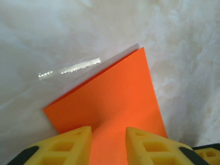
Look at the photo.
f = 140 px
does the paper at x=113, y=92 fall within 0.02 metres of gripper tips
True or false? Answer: False.
